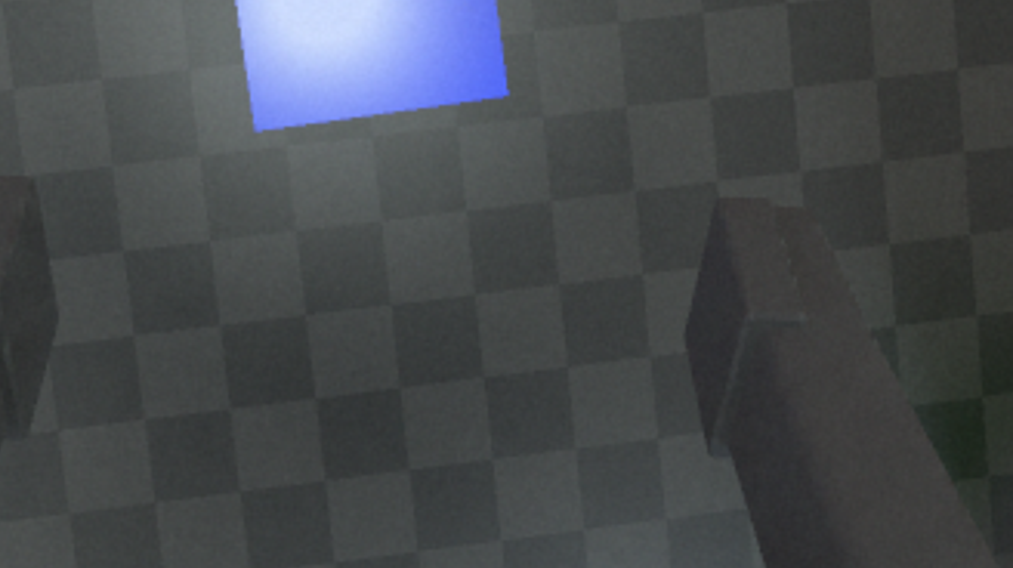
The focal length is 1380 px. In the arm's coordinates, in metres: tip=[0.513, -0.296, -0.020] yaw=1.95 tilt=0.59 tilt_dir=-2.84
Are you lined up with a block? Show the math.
Block: pixel (369, 16)
Going straight down, the gripper lands at: (359, 195)
Offset right in the image: about 0.000 m
Offset up in the image: about 0.026 m
Image right, in the arm's axes = (cos(yaw), sin(yaw)) = (cos(1.95), sin(1.95)) = (-0.370, 0.929)
Image up, in the arm's axes = (-sin(yaw), cos(yaw)) = (-0.929, -0.370)
Move = offset right * image right + offset up * image up = 0.000 * (-0.370, 0.929) + 0.026 * (-0.929, -0.370) = (-0.024, -0.010) m
Goal = tip + move = (0.513, -0.296) + (-0.024, -0.010) = (0.489, -0.306) m
Distance to move = sqrt((-0.024)^2 + (-0.010)^2) = 0.026 m
Lined up (within 0.02 m)? 0.026 >= 0.02, so no
